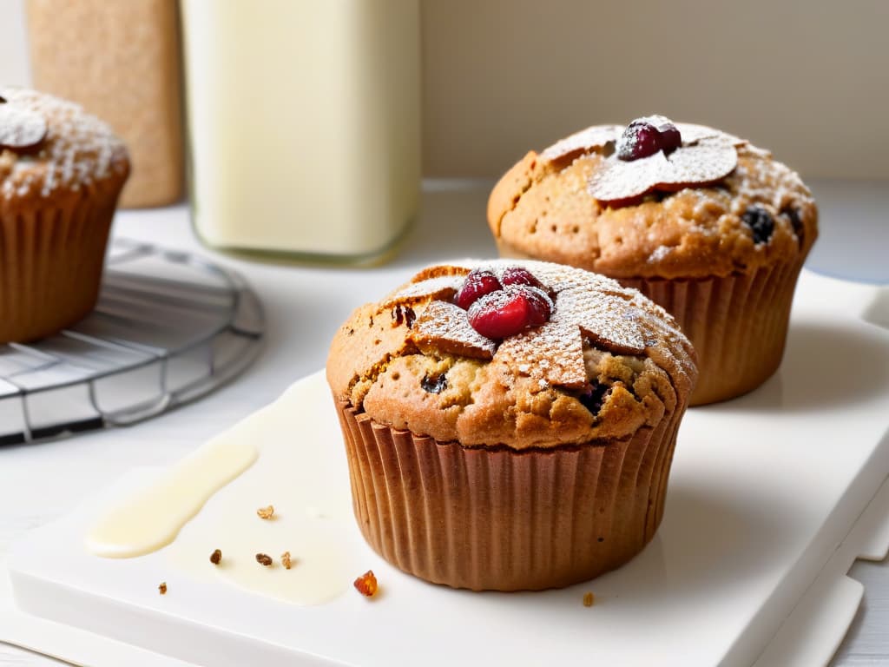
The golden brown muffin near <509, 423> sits 37 cm from the camera.
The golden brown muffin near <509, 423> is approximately 7 cm in width.
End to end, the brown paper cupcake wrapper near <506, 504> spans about 7 cm.
